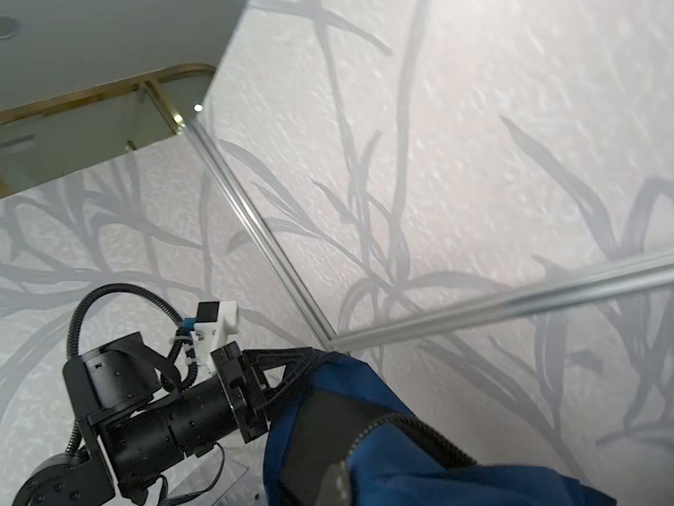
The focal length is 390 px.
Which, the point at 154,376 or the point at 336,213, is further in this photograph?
the point at 336,213

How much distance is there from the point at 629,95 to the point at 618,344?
0.935ft

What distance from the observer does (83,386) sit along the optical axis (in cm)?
34.7

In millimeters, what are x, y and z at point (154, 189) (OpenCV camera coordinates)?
(-360, -117, 799)

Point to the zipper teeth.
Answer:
(443, 442)

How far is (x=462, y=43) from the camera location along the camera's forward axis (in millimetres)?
447

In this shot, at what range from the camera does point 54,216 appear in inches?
27.45

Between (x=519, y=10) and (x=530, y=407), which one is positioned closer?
(x=519, y=10)

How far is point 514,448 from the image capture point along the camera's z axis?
69.2 centimetres

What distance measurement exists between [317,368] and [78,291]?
0.497 metres

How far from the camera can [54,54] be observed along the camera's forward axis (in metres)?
2.074

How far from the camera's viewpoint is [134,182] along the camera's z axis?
2.565 ft

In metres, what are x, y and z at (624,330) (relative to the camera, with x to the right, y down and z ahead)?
(0.355, 0.089, 0.472)

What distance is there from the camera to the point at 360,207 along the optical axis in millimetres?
671

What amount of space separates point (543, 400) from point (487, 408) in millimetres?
111

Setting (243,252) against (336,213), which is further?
(243,252)

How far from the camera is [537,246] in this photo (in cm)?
49.8

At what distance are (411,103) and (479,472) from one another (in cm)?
49.0
